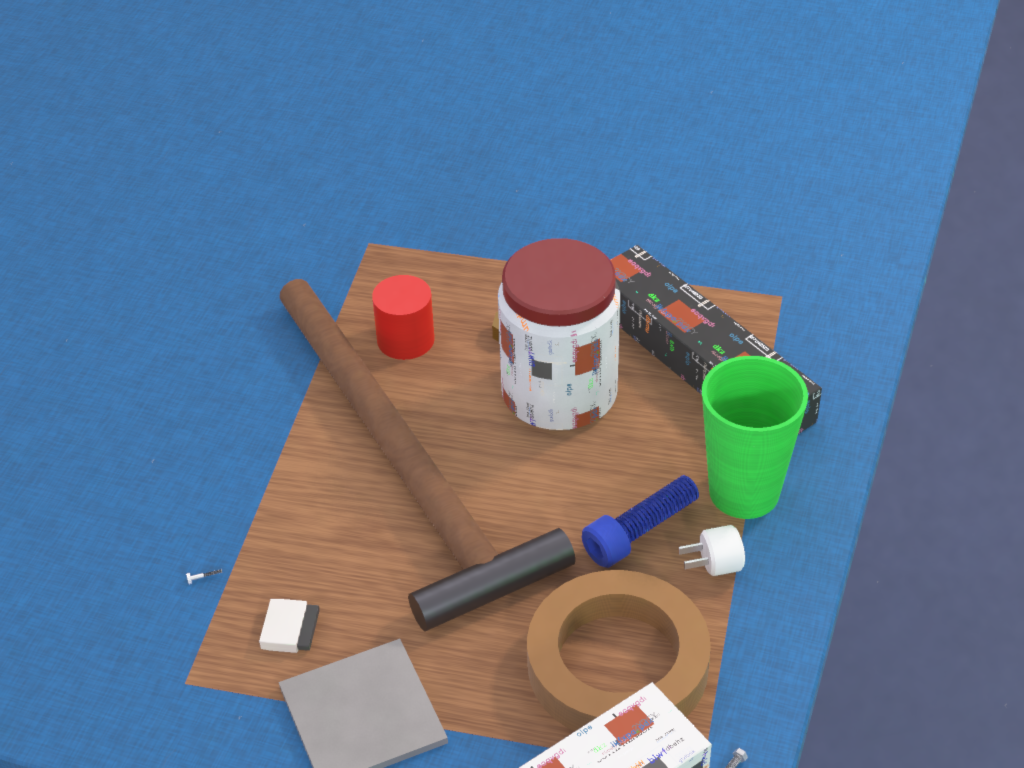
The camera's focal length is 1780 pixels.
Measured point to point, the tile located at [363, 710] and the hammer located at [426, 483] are 174 millimeters apart.
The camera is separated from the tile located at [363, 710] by 1104 millimeters.
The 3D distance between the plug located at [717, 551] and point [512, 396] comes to 198 millimeters.
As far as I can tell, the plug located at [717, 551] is 1161 millimeters from the camera.
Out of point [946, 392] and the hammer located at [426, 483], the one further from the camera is point [946, 392].
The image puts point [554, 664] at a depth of 1103 millimeters.
